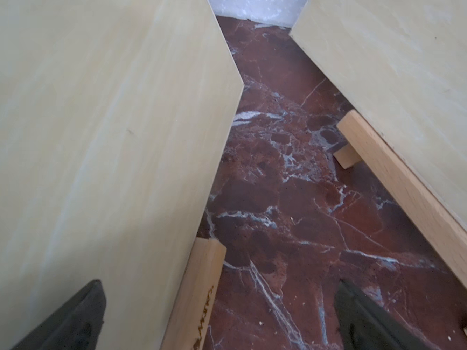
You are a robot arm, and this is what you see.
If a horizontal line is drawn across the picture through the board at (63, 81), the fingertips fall below it.
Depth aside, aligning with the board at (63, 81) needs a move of 6 centimeters left and 7 centimeters up.
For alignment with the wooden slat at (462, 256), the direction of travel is right.
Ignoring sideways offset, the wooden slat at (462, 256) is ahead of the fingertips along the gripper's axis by 5 centimeters.
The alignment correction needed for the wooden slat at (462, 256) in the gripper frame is 16 centimeters right and 3 centimeters down.
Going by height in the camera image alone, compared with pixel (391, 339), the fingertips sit higher.
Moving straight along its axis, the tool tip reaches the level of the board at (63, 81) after 3 centimeters.
